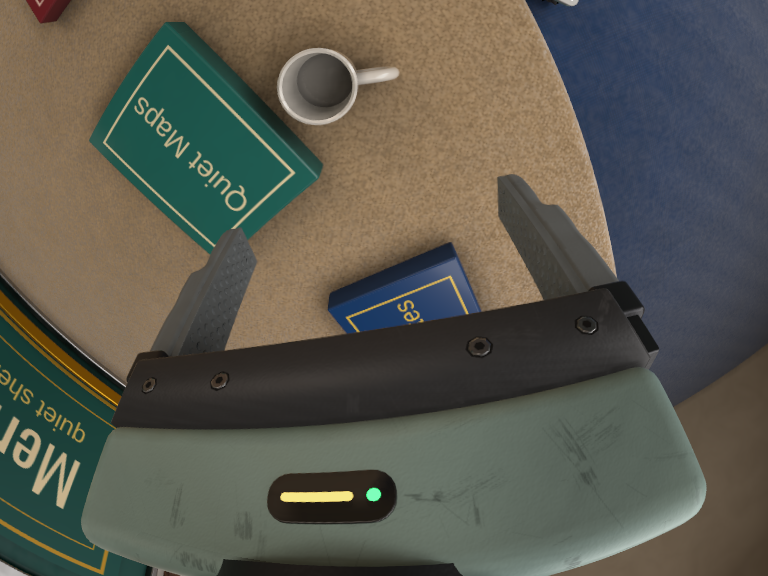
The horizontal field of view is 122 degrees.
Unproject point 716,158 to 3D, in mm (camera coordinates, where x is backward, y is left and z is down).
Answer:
(-1182, -1684, -656)

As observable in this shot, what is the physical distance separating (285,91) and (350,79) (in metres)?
0.069

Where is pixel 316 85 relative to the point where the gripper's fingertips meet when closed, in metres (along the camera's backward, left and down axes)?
(-0.150, 0.057, -0.163)

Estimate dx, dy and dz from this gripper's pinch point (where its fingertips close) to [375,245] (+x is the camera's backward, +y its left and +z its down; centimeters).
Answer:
(-27.3, 0.4, -2.1)

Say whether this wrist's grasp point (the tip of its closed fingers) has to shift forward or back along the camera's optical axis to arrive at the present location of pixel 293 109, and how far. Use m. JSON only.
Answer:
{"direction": "forward", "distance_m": 0.121}

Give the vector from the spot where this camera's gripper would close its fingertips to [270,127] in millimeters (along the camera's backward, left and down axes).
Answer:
(-143, 96, -116)

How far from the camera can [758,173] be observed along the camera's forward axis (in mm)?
1193

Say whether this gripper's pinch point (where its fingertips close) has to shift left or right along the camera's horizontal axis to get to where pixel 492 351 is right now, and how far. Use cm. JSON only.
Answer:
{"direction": "right", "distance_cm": 2.5}

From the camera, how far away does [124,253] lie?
16.18 inches

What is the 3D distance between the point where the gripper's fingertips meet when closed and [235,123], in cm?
22.4

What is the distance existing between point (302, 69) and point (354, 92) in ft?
0.255

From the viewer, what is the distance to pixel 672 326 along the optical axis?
1932mm

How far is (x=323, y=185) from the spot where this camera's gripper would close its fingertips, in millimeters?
244

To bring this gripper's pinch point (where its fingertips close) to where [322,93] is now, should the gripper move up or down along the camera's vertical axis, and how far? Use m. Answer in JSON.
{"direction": "up", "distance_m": 0.156}

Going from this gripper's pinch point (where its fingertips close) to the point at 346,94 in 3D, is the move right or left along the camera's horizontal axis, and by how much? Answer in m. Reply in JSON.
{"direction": "left", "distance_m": 0.029}

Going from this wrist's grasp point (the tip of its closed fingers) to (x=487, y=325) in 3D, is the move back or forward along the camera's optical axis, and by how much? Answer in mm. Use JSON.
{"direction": "back", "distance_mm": 86}

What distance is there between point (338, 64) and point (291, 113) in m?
0.075

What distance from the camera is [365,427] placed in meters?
0.052

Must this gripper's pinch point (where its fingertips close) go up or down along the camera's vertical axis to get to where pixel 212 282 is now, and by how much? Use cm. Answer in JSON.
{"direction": "down", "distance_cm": 2.7}

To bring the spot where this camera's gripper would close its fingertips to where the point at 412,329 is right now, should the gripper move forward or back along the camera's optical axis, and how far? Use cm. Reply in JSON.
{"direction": "back", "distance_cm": 8.3}
